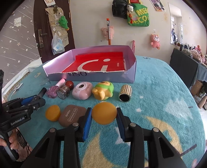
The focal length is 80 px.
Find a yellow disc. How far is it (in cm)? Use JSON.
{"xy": [104, 115], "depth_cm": 10.6}
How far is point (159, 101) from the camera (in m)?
0.147
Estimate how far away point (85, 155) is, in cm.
8.5
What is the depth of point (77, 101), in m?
0.173
